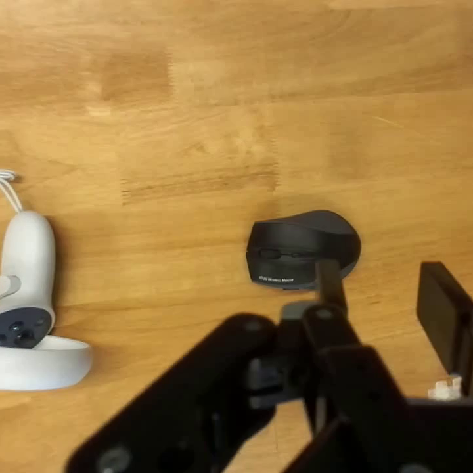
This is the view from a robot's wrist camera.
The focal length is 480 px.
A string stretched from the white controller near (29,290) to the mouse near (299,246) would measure 212 mm.
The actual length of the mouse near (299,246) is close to 100 mm.
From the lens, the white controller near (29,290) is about 368 mm away.
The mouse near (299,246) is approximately 66 mm in width.
